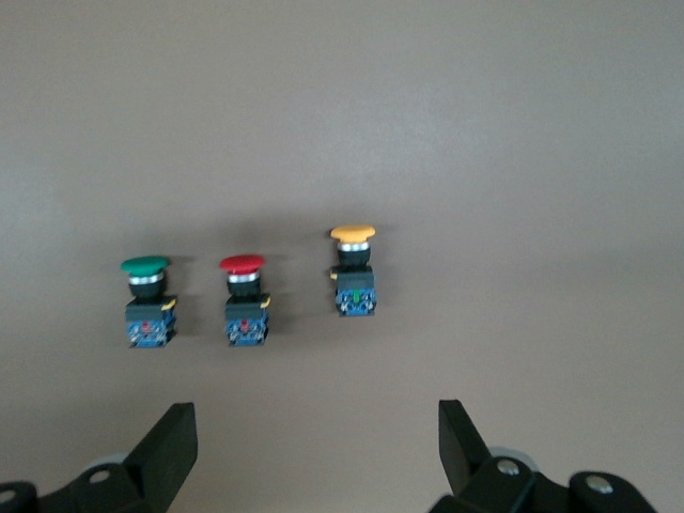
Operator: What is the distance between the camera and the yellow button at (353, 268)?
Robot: roughly 37.6cm
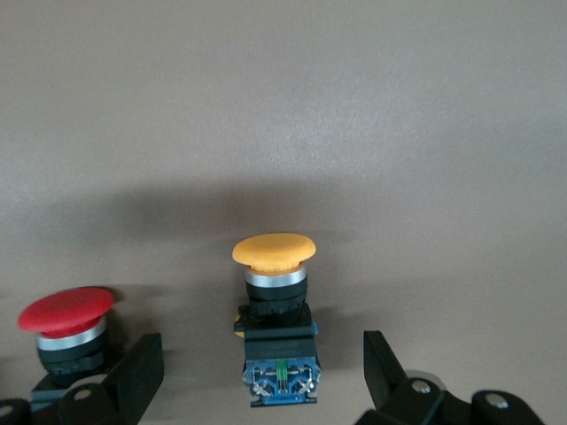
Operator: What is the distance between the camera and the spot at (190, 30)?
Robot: roughly 16.8cm
